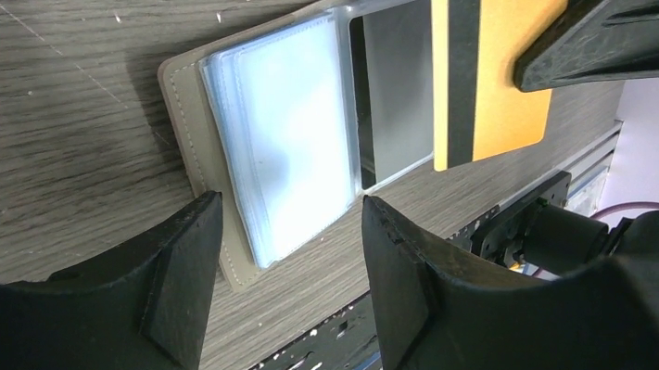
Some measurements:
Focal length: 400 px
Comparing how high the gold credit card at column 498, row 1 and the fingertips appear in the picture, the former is higher.
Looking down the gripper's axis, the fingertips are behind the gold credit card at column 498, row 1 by 5.2 cm.
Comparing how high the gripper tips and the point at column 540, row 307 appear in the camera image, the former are higher.
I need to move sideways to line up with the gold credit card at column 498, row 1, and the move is 7.5 cm to the right.
